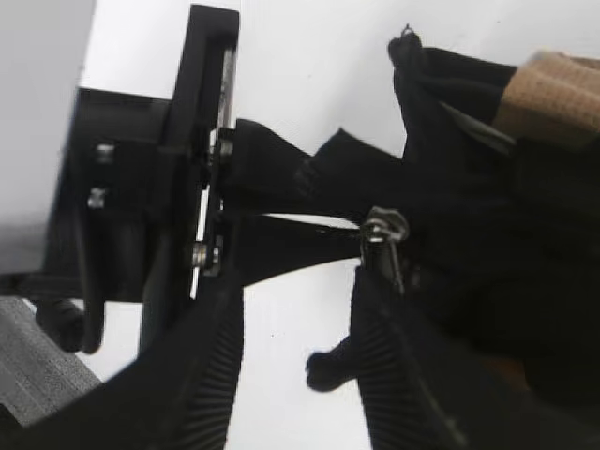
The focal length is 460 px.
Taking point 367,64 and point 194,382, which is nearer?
point 194,382

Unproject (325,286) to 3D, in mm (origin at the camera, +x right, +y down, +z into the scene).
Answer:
(17, 57, 331)

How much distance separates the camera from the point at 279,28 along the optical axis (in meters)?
0.379

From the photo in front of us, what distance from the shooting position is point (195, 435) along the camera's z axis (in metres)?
0.068

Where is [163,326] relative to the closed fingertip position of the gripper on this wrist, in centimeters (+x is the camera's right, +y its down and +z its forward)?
(-3.6, 0.7, 0.4)

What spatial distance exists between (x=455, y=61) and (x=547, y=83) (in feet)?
0.099

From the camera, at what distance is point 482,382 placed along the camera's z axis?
71 millimetres

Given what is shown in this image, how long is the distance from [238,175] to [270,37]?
0.892ft

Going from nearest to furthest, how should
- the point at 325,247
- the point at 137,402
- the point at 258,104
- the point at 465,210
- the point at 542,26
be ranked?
the point at 137,402
the point at 465,210
the point at 325,247
the point at 542,26
the point at 258,104

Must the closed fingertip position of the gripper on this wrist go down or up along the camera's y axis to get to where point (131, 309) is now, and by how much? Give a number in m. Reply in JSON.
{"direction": "down", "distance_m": 0.062}

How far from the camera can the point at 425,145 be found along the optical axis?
16.2 cm

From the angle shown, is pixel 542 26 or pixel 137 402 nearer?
pixel 137 402

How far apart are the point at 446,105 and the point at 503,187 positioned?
0.035 metres

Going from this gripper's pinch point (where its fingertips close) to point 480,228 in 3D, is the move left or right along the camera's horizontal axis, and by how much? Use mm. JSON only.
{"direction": "right", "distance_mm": 52}

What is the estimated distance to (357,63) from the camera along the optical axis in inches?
14.00

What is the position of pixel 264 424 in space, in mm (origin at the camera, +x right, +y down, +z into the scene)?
(-28, 162, 346)

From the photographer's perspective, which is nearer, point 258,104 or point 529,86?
point 529,86

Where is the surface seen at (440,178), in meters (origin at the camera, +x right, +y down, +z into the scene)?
(0.041, -0.009, 0.136)

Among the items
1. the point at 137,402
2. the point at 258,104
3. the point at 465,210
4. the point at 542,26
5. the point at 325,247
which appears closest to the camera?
the point at 137,402

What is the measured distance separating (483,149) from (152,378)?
0.416 ft

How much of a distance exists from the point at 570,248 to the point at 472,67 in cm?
6.4

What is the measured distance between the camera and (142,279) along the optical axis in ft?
0.418

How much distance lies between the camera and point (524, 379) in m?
0.133

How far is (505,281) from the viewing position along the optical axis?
5.20 inches

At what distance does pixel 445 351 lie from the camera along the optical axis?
0.264 feet

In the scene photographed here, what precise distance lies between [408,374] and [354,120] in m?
0.296

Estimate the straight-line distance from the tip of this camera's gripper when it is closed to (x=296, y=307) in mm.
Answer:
224
